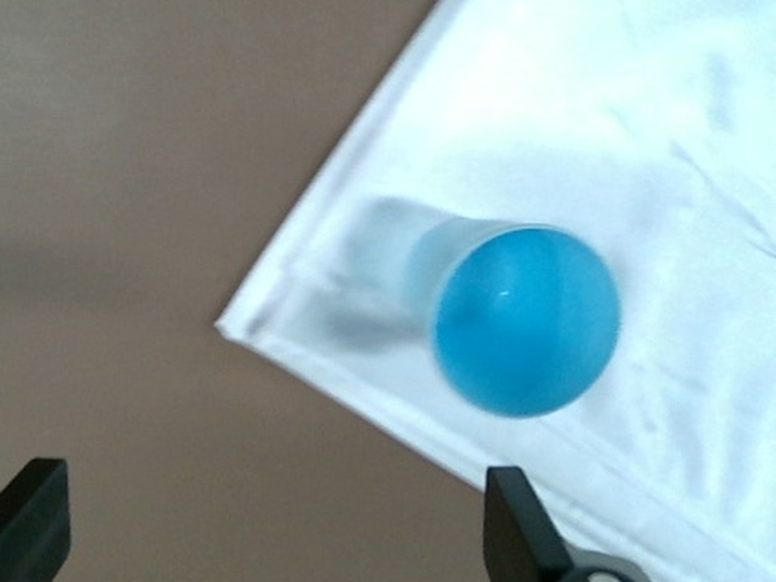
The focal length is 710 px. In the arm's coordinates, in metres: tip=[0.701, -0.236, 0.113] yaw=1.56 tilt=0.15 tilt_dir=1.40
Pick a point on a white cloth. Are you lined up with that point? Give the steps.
White cloth: pixel (656, 70)
Where the gripper would land: (251, 343)
Error right in the picture ≈ 0.185 m
Error up in the picture ≈ 0.112 m
Picture right, in the arm's axes = (cos(yaw), sin(yaw)) = (cos(1.56), sin(1.56)) = (0.011, 1.000)
Picture up, in the arm's axes = (-sin(yaw), cos(yaw)) = (-1.000, 0.011)
Move = error right · picture right + error up · picture up = 0.185 · (0.011, 1.000) + 0.112 · (-1.000, 0.011) = (-0.110, 0.186) m
New position = tip + move = (0.701, -0.236) + (-0.110, 0.186) = (0.591, -0.050) m
Distance to move = √((-0.110)² + 0.186²) = 0.216 m
Lined up (within 0.02 m)? 0.216 ≥ 0.02, so no
